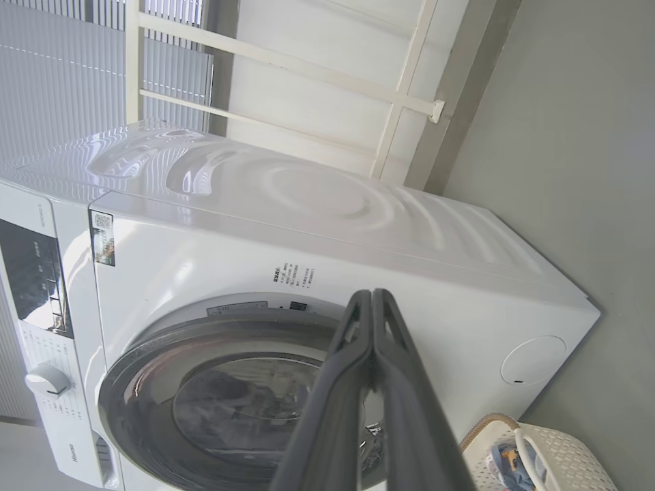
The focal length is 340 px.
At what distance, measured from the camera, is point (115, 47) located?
1053mm

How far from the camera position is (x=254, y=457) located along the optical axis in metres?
0.587

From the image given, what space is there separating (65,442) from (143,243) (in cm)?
45.5

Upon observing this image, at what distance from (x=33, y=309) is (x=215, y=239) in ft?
0.862

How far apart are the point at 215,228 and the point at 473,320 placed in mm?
325

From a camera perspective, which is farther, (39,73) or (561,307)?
(39,73)

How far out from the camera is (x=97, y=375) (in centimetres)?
48.9

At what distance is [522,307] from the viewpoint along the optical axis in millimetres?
404

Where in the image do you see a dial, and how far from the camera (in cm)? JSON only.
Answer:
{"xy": [46, 379], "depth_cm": 48.4}

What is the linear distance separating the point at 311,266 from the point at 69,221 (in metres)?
0.250

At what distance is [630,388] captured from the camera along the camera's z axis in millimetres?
403

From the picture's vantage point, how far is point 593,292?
475 millimetres

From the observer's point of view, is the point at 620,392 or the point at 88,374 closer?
the point at 620,392

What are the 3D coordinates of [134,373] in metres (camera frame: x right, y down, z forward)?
(-0.230, 0.153, 0.425)

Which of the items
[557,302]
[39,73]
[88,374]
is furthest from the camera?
[39,73]

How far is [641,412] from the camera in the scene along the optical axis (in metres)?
0.384

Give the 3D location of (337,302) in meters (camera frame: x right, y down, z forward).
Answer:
(0.013, 0.067, 0.406)

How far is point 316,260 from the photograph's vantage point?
1.223ft
